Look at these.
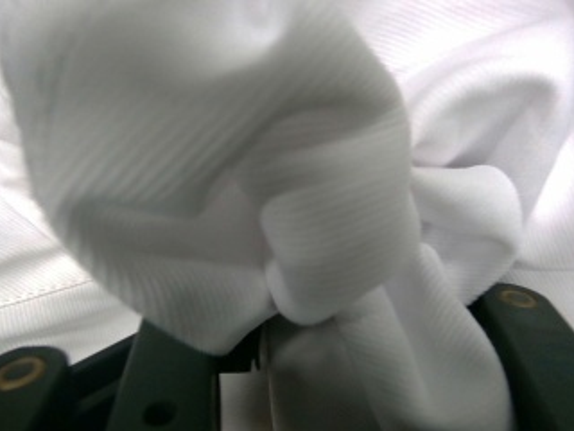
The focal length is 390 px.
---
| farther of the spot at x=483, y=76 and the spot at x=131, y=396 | The spot at x=483, y=76. |
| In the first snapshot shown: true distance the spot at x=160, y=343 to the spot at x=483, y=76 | 3.3 inches. |
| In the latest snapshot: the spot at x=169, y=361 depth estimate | 2.5 inches. |
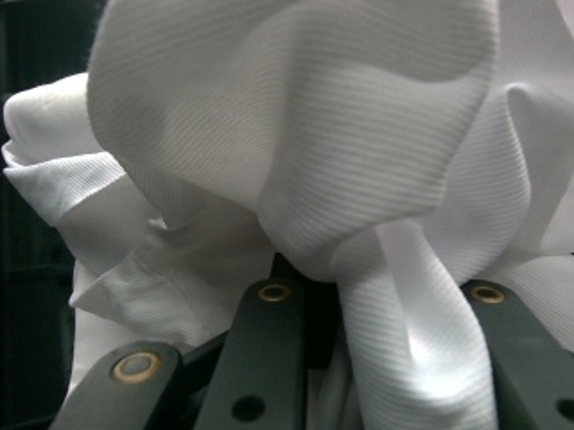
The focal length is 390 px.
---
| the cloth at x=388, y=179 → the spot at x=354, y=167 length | 0.2 inches. |
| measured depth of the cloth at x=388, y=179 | 2.4 inches. |
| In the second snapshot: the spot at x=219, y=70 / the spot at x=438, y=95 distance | 1.4 inches. |
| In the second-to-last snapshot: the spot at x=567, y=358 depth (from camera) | 2.4 inches. |
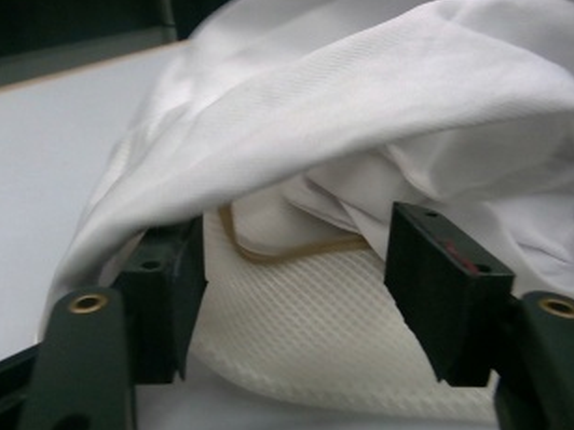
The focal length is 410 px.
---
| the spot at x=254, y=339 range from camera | 6.0 inches. |
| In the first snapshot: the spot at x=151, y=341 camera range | 2.6 inches. |
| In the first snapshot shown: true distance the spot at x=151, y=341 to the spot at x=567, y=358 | 2.7 inches. |
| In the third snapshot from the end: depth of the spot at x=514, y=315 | 2.8 inches. |
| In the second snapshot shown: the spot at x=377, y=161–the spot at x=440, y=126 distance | 0.4 inches. |
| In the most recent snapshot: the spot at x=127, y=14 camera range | 60.5 inches. |
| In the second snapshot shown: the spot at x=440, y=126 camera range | 2.3 inches. |
